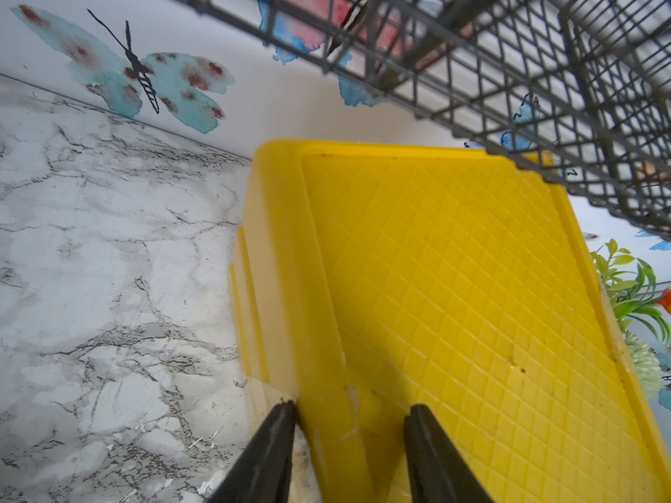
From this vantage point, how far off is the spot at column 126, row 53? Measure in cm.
24
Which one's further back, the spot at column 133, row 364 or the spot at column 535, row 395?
spot at column 133, row 364
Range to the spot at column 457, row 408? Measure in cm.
10
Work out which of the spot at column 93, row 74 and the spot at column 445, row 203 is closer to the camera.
spot at column 445, row 203
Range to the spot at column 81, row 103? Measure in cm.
29
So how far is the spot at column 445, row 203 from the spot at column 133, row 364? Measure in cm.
27
